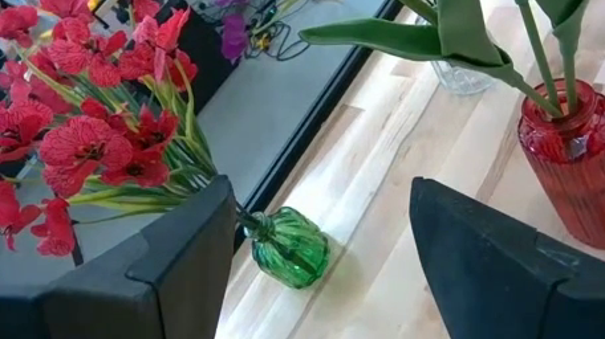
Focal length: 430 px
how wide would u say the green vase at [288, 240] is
75 mm
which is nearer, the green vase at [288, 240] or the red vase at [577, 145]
the red vase
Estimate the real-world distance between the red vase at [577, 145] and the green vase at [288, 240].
259 mm
